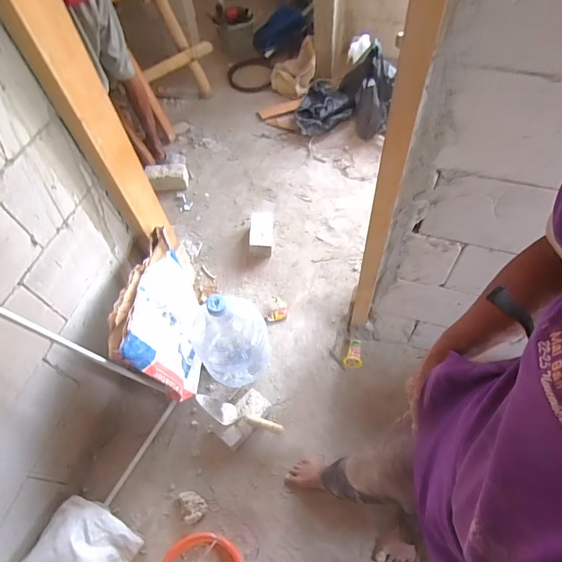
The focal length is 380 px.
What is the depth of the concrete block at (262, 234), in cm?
171.3
